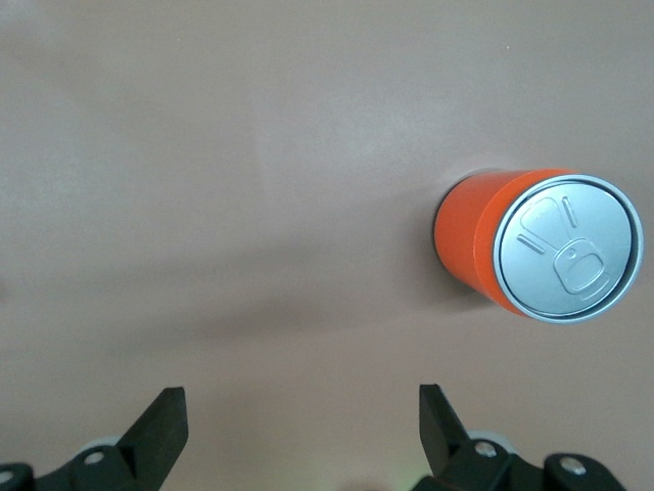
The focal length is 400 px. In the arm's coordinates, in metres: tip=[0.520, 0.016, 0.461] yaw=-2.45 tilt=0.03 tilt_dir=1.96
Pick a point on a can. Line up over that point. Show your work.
Can: pixel (546, 240)
Spot straight below the gripper: (322, 242)
Gap right in the picture ≈ 0.245 m
Gap up in the picture ≈ 0.026 m
Picture right, in the arm's axes = (cos(yaw), sin(yaw)) = (cos(-2.45), sin(-2.45)) = (-0.770, -0.638)
Picture up, in the arm's axes = (-sin(yaw), cos(yaw)) = (0.638, -0.770)
Move = gap right * picture right + gap up * picture up = 0.245 * (-0.770, -0.638) + 0.026 * (0.638, -0.770) = (-0.172, -0.176) m
Goal = tip + move = (0.520, 0.016) + (-0.172, -0.176) = (0.348, -0.160) m
Length of the move = sqrt((-0.172)^2 + (-0.176)^2) = 0.246 m
Lined up already (within 0.02 m)? 0.246 >= 0.02, so no
